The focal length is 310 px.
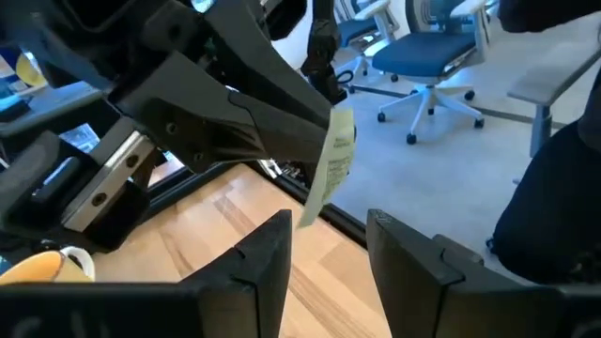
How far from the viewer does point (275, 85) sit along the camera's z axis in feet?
0.414

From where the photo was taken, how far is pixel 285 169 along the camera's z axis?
546 mm

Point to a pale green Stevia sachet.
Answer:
(331,168)

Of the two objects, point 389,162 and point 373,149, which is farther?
point 373,149

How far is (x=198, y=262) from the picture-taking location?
1.378 ft

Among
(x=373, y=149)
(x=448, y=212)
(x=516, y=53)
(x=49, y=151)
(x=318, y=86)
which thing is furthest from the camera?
(x=516, y=53)

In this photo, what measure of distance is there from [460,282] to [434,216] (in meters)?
1.597

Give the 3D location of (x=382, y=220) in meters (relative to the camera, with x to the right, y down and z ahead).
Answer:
(0.026, 0.016, 0.100)

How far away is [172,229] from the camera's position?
1.627 feet

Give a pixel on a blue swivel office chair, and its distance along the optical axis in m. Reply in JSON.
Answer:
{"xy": [427, 65], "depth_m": 1.841}

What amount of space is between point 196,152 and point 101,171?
40mm

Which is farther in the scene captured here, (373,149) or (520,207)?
(373,149)

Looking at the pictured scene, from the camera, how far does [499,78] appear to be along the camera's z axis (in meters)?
2.483

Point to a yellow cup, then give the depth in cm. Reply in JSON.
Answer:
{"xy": [42, 266], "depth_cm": 33.9}

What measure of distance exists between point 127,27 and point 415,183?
177.5 cm

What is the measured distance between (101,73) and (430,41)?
2.349m

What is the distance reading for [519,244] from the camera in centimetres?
65.6

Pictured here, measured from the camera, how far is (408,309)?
83mm

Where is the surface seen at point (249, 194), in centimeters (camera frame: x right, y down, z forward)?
(-9.1, 3.8, 51.8)

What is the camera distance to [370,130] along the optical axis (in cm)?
237.6
